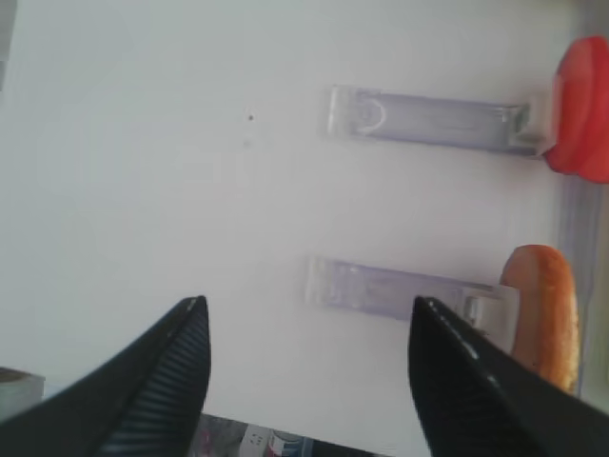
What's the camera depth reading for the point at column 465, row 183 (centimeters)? about 33.2 centimeters
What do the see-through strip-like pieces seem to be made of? Clear plastic
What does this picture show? A gripper is above a pale surface with see-through strip-like pieces on it, next to a red rounded object and an orange-brown one at the right.
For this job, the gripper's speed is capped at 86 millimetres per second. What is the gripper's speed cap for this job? 86 millimetres per second
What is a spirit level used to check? It checks whether a surface is level or upright.
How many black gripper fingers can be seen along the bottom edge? Two
